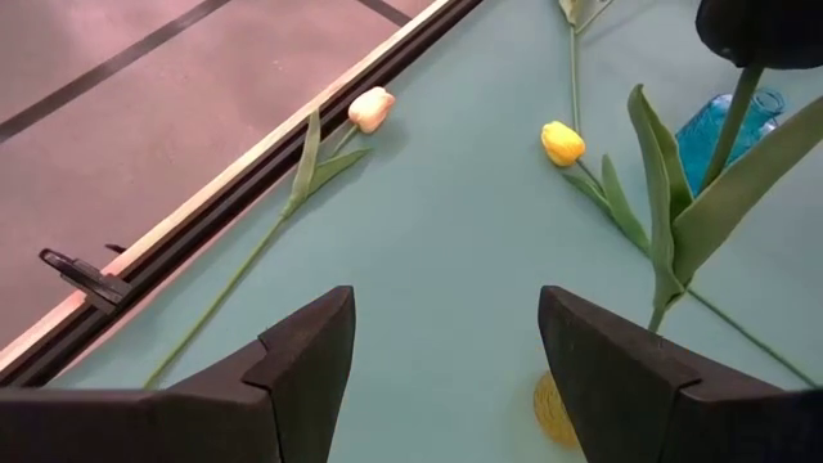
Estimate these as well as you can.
Input: is the yellow tulip seen at 563,145 thinner than 1 centimetre across
A: Yes
B: No
Output: B
Input: I'm curious how long the yellow tulip seen at 563,145 is.
A: 0.6 centimetres
B: 2.3 centimetres
C: 1.1 centimetres
D: 4.6 centimetres
Output: D
Input: Of the yellow tulip seen at 563,145 and the green leaf seen at 707,223, which is a longer way from the camera?
A: the yellow tulip
B: the green leaf
Output: A
